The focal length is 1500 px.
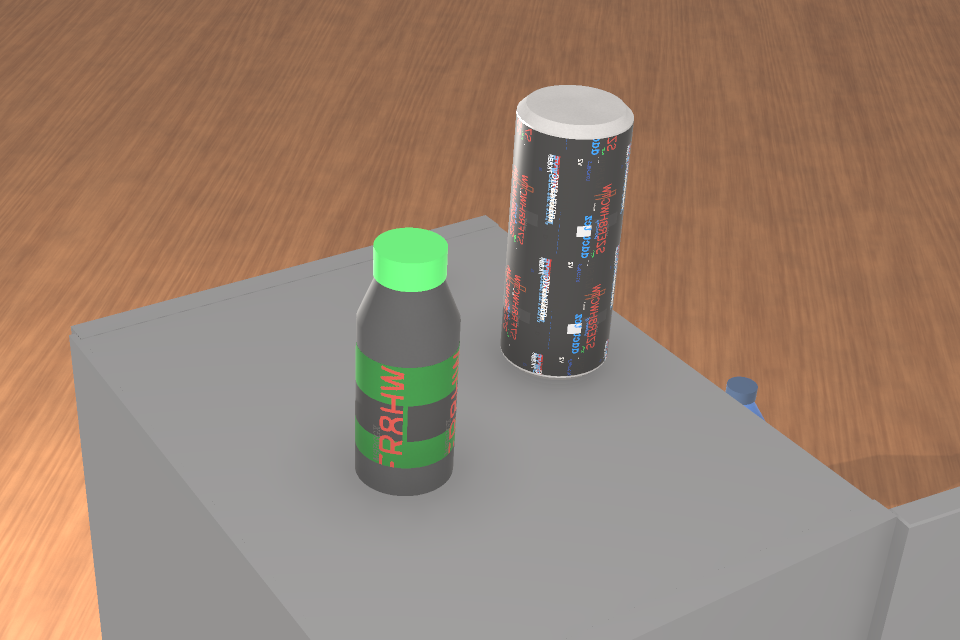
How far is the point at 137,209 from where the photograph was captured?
2036 millimetres

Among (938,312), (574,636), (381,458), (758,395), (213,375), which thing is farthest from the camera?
(938,312)

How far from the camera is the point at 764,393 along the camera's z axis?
1731 mm

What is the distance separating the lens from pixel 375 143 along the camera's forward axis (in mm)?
2253

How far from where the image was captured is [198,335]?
0.744 metres

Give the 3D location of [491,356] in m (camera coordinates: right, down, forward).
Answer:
(0.006, 0.018, 0.741)

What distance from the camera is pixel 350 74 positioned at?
2475 millimetres

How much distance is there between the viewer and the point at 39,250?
1.927m

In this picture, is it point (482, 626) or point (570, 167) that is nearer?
point (482, 626)

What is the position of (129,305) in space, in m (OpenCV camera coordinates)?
(-0.425, -0.018, 1.824)

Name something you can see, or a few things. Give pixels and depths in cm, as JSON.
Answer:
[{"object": "bottle", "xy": [407, 366], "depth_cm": 60.9}]

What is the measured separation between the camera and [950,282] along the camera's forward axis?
1978 millimetres

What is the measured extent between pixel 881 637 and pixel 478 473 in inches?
7.77

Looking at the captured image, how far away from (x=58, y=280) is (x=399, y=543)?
1349mm

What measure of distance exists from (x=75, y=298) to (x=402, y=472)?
1284mm

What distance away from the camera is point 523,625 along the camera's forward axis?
0.580 meters

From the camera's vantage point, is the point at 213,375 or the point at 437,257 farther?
the point at 213,375

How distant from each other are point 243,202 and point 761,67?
1.005 metres
